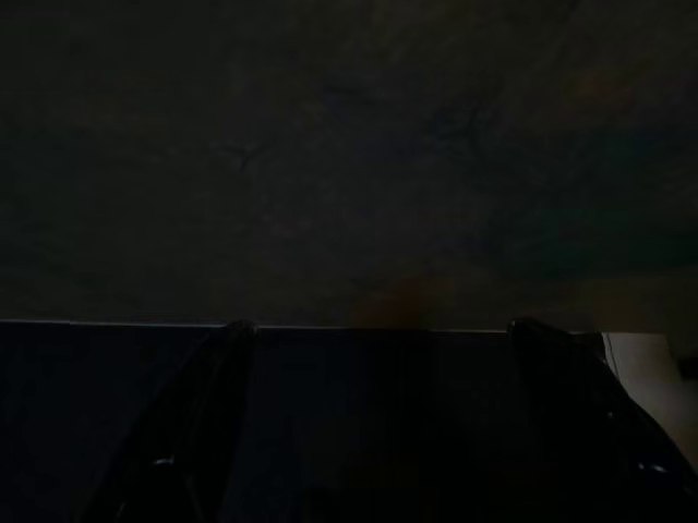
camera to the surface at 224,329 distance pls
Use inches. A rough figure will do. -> Somewhere near 4in.
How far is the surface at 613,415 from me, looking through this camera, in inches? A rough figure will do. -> 3in.
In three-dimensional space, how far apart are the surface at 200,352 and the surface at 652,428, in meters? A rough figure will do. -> 0.08m or so.
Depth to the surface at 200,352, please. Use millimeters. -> Close to 85mm.
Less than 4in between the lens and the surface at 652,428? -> Yes
